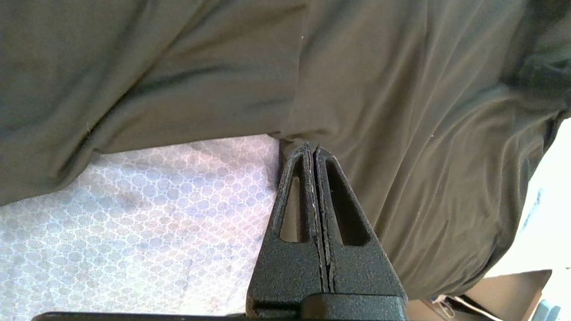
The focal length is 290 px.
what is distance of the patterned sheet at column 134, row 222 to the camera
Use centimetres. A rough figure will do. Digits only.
17

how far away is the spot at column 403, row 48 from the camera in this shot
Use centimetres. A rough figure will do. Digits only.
22

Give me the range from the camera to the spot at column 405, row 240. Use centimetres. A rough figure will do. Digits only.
32

